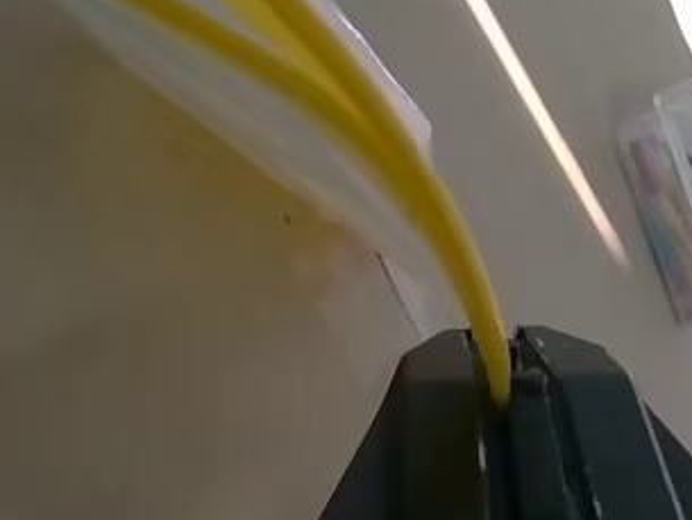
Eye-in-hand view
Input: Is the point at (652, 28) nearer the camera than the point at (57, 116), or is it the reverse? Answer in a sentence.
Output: The nearer one is the point at (57, 116).
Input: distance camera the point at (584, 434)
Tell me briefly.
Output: 2.8 inches.
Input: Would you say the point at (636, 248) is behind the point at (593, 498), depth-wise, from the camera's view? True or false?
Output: true
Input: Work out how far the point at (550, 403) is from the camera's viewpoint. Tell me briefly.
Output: Around 3.0 inches.
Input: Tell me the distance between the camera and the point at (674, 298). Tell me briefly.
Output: Roughly 13.8 inches from the viewpoint.
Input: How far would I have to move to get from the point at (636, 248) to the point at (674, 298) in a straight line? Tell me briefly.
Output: Around 1.2 inches.
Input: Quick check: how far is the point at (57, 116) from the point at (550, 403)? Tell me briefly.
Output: Around 3.8 inches.
